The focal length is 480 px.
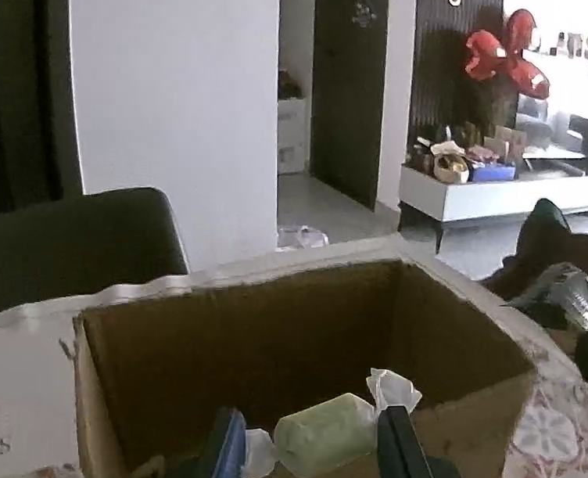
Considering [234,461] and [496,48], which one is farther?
[496,48]

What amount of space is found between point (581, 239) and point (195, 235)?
111.4 cm

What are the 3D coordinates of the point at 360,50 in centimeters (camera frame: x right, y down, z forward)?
(42.1, -123.6, 294.7)

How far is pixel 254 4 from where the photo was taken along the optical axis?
4.213 feet

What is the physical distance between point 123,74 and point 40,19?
0.308 metres

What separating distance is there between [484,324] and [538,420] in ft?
0.648

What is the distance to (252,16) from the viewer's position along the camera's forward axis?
51.03 inches

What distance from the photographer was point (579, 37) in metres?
2.782

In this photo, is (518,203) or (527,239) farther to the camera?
(518,203)

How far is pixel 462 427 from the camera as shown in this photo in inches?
8.35

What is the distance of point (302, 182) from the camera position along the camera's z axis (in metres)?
3.593

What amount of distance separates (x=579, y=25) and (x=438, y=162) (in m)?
1.824

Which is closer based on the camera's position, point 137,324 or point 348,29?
point 137,324

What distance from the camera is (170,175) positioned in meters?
1.367

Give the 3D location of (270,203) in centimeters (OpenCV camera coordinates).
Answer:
(-7.7, -11.7, 155.7)

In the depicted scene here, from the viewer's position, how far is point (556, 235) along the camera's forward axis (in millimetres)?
686

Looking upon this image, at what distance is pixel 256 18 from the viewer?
4.271ft

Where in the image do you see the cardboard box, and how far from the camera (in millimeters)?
(176, 386), 310 millimeters

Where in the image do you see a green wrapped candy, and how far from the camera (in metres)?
[326,446], 0.113 metres
